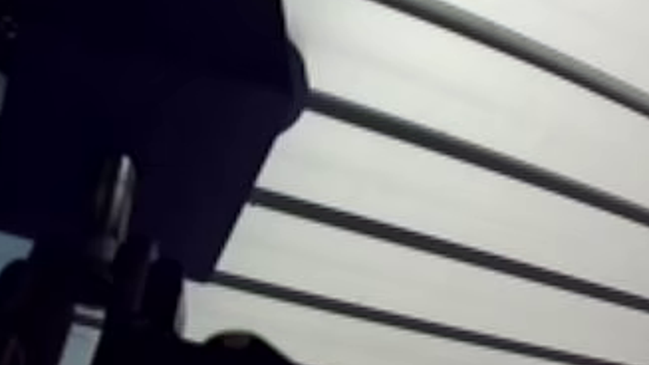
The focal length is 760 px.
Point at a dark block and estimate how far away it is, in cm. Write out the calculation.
Location: (135, 42)
Opposite edges: (2, 70), (271, 142)
Size in the image = sqrt((271 - 2)**2 + (142 - 70)**2) = 278 px
Physical size ~ 7.5 cm
Depth = focal length * physical size / size in the image = 760 * 7.5 / 278 = 20.5 cm
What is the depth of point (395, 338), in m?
0.368
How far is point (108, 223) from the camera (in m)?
0.191
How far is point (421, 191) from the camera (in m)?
0.309
